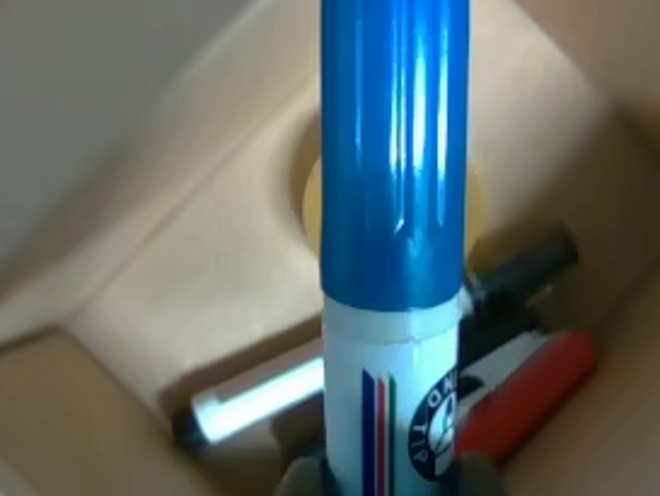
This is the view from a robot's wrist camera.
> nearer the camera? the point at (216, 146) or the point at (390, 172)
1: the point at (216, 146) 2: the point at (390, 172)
2: the point at (390, 172)
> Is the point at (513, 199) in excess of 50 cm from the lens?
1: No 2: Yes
1: No
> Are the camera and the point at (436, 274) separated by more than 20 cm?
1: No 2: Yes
1: No
